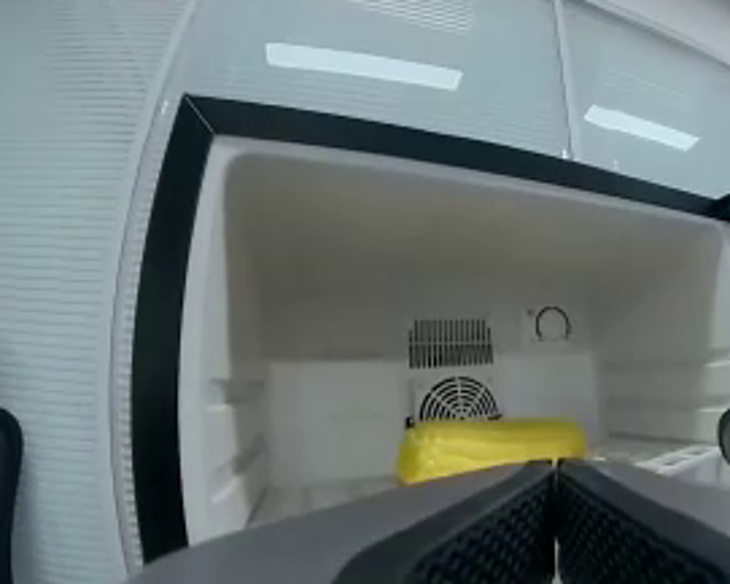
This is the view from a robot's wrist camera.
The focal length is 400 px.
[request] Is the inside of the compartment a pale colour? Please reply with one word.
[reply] Yes
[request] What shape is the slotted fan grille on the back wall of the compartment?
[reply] Round, like a circle
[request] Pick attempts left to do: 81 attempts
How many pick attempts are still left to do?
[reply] There are 81 attempts left to do.
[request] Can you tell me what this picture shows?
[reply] A dark gripper reaches toward a yellow object inside an otherwise mostly empty white compartment that looks like a small fridge.
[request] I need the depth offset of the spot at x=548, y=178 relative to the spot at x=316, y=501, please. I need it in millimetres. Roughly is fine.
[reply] Approx. -100 millimeters
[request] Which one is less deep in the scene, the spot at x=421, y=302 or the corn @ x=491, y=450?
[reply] The corn @ x=491, y=450
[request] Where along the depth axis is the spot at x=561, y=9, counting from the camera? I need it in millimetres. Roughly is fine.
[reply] Approx. 1056 millimeters
